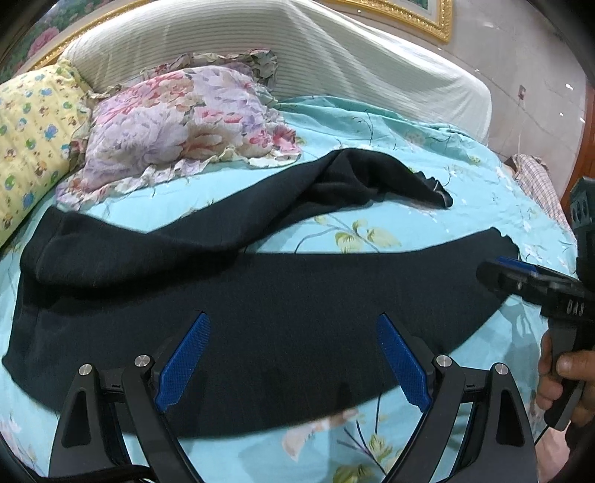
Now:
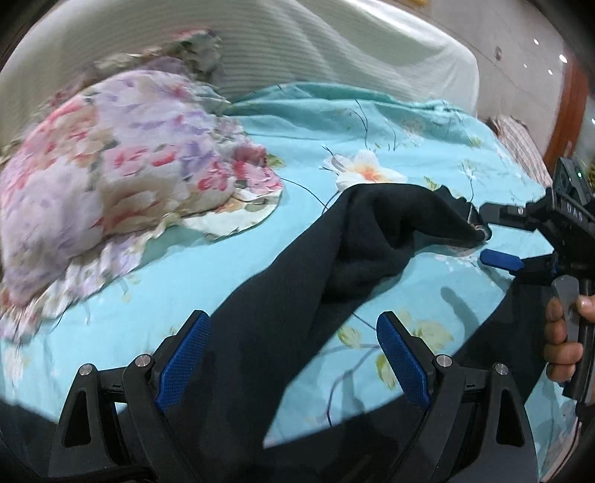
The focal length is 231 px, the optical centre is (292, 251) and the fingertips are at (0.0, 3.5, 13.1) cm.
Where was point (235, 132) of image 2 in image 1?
[277, 119]
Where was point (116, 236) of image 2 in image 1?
[187, 159]
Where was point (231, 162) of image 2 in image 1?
[272, 135]
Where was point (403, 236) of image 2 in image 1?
[372, 183]
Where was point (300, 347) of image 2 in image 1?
[282, 210]
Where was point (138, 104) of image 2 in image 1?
[221, 86]
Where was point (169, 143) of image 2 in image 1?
[236, 113]
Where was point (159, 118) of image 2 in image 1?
[233, 98]
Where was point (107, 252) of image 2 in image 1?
[180, 163]
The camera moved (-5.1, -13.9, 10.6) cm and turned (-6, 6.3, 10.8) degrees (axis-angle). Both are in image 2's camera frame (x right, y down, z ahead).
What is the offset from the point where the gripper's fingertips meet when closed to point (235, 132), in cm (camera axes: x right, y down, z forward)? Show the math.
In image 1: (277, 119)
Lens distortion: too large to triangulate
Depth: about 27.6 cm
Right of the camera: about -7.8 cm
Down from the camera: about -16.1 cm
Offset = (right, down, depth) - fingertips = (-7.8, -16.1, 27.6) - (0.0, 3.5, 13.1) = (-7.8, -19.6, 14.5) cm
Between the fingers? no
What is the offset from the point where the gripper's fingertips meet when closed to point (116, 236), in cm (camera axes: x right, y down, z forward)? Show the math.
In image 1: (187, 159)
Lens distortion: too large to triangulate
Depth: about 19.6 cm
Right of the camera: about -19.1 cm
Down from the camera: about -1.6 cm
Offset = (right, down, depth) - fingertips = (-19.1, -1.6, 19.6) - (0.0, 3.5, 13.1) = (-19.1, -5.1, 6.5) cm
Between the fingers? no
